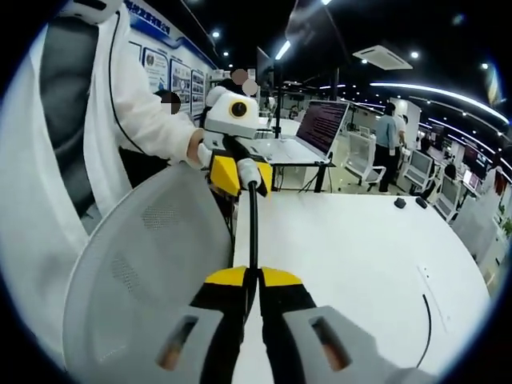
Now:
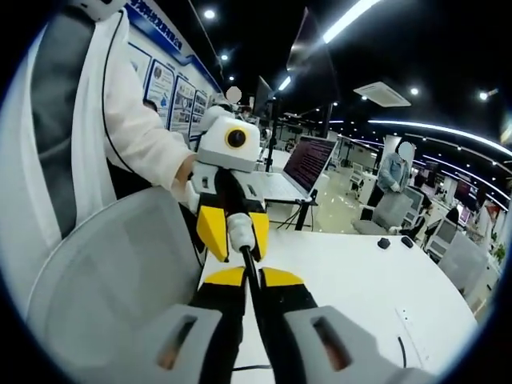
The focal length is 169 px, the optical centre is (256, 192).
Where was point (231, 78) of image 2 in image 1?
[225, 54]
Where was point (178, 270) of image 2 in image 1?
[210, 243]
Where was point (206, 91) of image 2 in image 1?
[202, 70]
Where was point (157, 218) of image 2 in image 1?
[184, 192]
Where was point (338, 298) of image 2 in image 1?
[365, 256]
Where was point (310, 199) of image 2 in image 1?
[328, 161]
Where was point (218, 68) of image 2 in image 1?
[211, 45]
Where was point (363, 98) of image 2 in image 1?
[363, 61]
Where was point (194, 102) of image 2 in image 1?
[192, 82]
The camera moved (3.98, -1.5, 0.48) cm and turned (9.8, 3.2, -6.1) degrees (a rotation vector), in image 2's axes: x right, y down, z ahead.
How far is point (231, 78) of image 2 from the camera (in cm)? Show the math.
Match in image 1: (225, 54)
Lens distortion: too large to triangulate
Depth by eye ≈ 412.5 cm
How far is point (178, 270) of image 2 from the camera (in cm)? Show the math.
Match in image 1: (210, 243)
Lens distortion: too large to triangulate
Depth by eye ≈ 31.6 cm
